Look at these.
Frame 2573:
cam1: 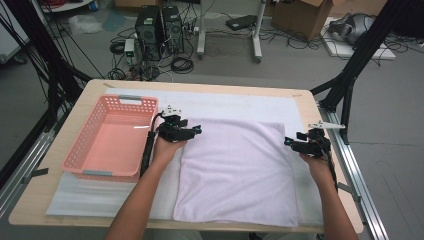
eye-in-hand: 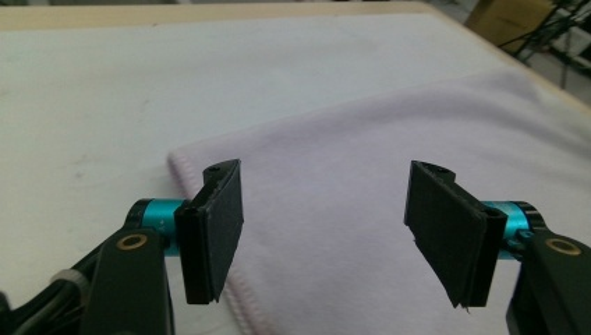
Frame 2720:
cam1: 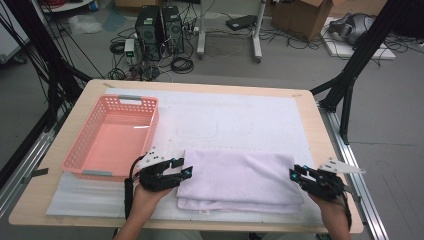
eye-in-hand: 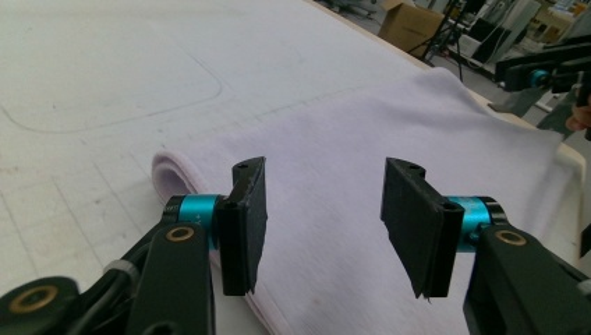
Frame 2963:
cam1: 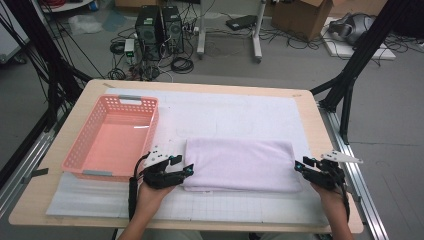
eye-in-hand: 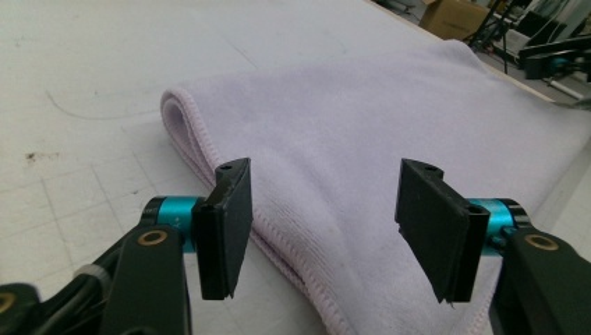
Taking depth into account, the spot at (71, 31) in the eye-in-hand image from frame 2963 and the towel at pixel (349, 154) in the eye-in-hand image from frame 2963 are 22.8 cm apart.
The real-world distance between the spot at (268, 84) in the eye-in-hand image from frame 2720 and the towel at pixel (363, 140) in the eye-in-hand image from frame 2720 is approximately 10.6 cm.
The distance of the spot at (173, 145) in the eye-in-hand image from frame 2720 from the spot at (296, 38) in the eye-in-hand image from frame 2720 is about 27.0 cm.
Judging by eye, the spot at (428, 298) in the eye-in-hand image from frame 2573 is 15.0 cm from the camera.
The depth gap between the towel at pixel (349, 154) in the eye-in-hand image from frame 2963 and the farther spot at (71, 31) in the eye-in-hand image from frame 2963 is 4.2 cm.
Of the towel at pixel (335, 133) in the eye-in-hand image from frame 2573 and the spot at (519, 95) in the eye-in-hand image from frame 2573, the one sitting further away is the spot at (519, 95) in the eye-in-hand image from frame 2573.
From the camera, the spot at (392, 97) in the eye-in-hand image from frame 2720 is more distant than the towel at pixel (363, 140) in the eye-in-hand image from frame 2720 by 6.3 cm.
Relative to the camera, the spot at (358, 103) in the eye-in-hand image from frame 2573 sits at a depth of 24.4 cm.
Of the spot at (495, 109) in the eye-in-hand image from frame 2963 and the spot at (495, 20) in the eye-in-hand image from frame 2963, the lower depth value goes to the spot at (495, 109) in the eye-in-hand image from frame 2963.
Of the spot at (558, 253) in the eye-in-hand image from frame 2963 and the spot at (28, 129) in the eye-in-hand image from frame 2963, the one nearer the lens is the spot at (558, 253) in the eye-in-hand image from frame 2963.
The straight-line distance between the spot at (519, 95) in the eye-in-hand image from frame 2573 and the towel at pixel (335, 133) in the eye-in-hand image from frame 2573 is 26.1 cm.
